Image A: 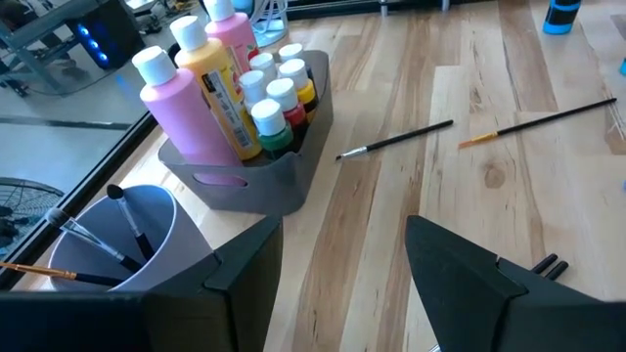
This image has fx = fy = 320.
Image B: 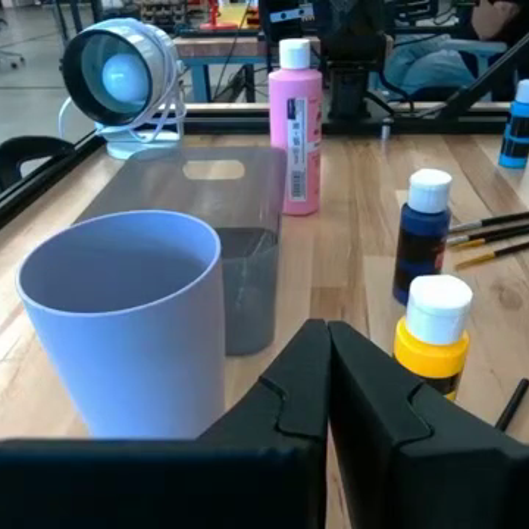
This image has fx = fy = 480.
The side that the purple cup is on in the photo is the left.
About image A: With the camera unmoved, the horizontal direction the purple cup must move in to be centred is right.
